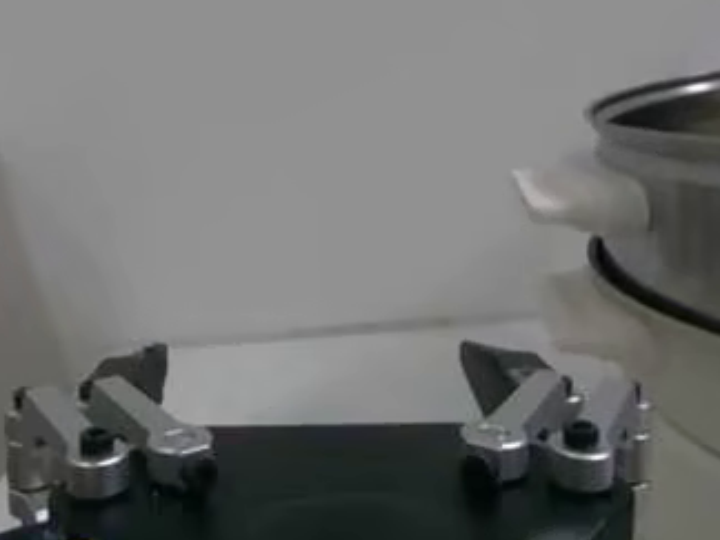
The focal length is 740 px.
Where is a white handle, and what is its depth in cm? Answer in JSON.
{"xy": [578, 196], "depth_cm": 30.8}
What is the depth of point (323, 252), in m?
0.690
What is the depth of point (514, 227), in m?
0.656
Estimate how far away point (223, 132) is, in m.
0.683
